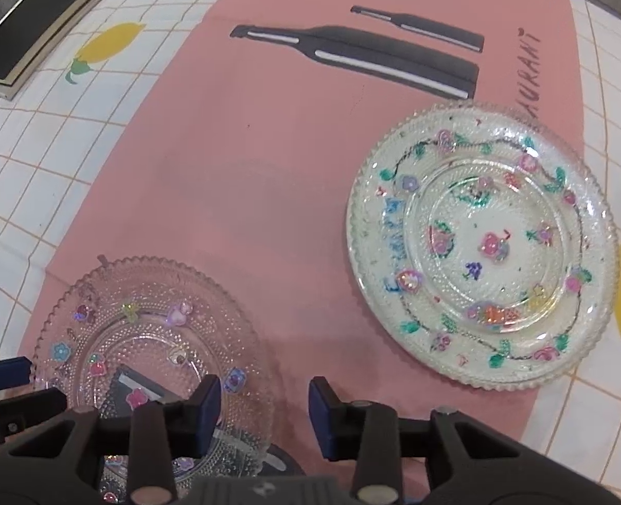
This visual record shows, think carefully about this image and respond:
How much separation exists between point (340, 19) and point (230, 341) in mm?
240

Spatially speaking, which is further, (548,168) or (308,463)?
(548,168)

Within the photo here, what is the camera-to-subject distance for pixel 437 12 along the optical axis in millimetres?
250

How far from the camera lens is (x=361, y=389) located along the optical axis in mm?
175

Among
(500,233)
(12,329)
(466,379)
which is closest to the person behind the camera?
(466,379)

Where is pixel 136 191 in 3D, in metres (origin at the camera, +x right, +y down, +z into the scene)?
(-0.109, -0.041, 0.225)

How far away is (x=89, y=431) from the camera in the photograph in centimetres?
6.9

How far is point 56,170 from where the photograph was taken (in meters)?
0.242

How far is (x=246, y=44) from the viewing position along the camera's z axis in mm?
254

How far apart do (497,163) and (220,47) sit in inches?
8.17

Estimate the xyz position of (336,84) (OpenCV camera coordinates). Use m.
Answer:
(0.019, -0.109, 0.232)

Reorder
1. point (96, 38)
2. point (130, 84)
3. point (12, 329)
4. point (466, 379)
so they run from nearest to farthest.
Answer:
point (466, 379), point (12, 329), point (130, 84), point (96, 38)

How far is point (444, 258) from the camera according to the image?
0.606 ft

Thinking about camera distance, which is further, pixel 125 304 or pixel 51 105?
pixel 51 105

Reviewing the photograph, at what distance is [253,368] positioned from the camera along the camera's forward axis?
180 millimetres

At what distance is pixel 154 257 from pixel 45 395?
10.0 cm

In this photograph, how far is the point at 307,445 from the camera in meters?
0.169

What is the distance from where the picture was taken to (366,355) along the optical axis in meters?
0.181

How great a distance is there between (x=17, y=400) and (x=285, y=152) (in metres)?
0.199

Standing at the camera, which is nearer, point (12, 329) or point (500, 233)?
point (500, 233)

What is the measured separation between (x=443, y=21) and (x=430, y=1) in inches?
1.13

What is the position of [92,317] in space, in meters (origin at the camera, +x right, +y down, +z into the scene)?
(-0.126, 0.036, 0.196)

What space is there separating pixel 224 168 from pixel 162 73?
0.112 m
